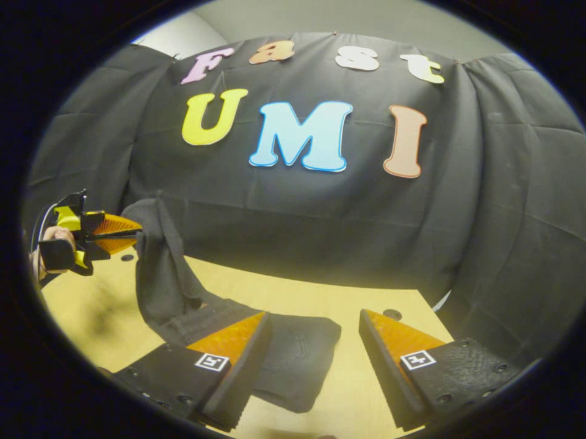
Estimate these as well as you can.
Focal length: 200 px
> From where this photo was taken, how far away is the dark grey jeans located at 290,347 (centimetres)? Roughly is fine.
27 cm or so.
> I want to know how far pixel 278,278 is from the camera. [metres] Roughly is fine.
Its depth is about 0.53 m.
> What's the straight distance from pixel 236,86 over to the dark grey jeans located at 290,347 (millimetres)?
About 1005 mm, straight-line.
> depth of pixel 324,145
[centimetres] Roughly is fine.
It's 57 cm away.
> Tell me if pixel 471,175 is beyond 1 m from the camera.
no
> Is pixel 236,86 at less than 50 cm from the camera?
no
